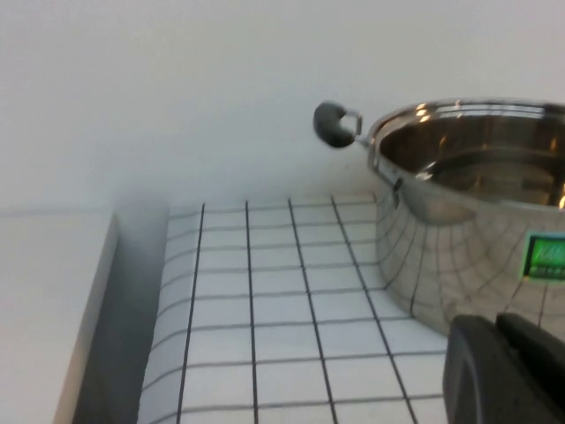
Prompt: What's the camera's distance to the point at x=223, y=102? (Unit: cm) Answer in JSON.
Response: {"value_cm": 55.1}

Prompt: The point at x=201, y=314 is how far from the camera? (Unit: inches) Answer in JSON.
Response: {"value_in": 16.8}

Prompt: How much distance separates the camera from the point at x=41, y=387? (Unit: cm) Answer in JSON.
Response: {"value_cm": 36.7}

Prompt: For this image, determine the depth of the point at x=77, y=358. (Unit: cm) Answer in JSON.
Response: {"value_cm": 40.1}

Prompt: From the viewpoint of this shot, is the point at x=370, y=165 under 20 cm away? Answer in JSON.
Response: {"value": false}

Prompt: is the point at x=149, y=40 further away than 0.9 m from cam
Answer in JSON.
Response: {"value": false}

